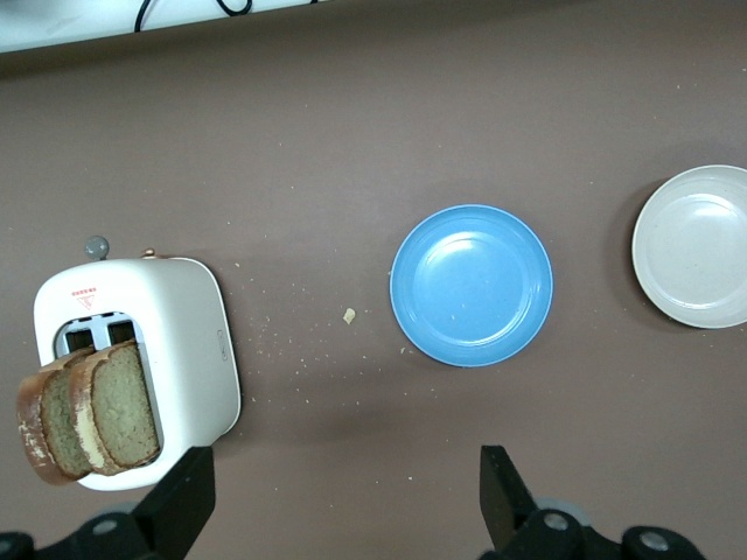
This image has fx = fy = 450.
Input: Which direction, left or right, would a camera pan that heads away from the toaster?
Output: right
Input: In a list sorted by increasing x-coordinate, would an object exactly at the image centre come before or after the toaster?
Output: after
